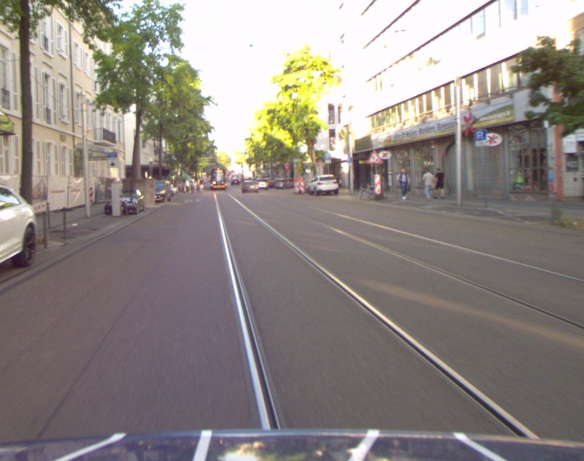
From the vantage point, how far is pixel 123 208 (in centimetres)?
2345

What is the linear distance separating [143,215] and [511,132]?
1846 centimetres

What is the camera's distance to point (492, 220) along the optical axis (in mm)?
18127

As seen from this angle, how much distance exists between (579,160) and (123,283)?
20.0m

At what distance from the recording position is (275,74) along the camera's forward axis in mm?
48162

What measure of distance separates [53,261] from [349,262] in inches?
255

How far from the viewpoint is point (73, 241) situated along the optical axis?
1370 centimetres

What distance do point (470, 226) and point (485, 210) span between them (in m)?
6.00

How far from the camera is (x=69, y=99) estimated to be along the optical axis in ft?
94.5

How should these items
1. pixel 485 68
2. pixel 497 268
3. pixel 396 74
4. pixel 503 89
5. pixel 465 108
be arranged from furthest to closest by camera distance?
pixel 396 74 → pixel 465 108 → pixel 485 68 → pixel 503 89 → pixel 497 268

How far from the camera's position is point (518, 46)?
23.2 m

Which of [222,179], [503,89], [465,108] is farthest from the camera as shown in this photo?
[222,179]

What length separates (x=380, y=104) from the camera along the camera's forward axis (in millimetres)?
41144

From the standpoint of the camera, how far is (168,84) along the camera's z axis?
26.8 metres

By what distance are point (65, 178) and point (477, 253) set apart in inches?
866

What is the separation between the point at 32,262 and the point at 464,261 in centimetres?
835

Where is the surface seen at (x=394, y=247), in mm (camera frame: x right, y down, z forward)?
(2153, 335, 11722)

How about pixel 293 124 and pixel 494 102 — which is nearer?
pixel 494 102

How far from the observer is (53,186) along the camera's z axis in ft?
77.2

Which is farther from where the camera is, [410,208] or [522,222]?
[410,208]

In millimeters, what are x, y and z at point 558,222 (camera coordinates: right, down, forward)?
(7063, -330, 15088)

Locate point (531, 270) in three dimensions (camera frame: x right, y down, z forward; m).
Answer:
(3.74, 0.59, 8.92)
